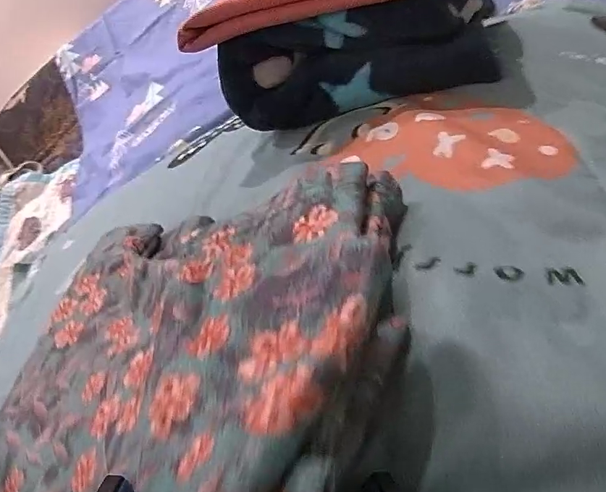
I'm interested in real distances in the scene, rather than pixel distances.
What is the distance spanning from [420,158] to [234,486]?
179 millimetres

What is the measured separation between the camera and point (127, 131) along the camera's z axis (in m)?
1.06

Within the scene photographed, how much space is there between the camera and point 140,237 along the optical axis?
0.28 metres

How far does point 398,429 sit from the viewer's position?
11.2 cm

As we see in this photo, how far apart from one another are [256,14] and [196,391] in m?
0.25

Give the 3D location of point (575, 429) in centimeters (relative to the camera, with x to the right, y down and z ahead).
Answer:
(7.0, 4.0, 9.0)

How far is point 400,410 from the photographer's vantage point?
11.6 centimetres

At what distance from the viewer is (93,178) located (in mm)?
1112

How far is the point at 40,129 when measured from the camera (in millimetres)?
1331

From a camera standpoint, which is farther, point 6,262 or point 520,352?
point 6,262

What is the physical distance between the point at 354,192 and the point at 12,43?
183.3 centimetres

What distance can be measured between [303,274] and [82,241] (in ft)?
1.48

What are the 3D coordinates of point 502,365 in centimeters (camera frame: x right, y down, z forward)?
(5.7, 3.0, 11.4)

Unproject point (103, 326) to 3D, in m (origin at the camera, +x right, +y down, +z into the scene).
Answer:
(-0.104, 0.039, 0.215)

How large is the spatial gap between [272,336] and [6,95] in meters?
2.01

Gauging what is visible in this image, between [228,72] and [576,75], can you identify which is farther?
[228,72]

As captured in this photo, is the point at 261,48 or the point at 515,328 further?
the point at 261,48

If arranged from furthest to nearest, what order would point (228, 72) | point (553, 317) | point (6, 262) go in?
point (6, 262) → point (228, 72) → point (553, 317)

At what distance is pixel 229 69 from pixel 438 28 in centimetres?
15.1

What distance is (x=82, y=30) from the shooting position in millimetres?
1230

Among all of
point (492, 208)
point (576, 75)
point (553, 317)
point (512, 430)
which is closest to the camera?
point (512, 430)

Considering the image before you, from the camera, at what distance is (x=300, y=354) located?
4.23 inches

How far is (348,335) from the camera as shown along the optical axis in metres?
0.11
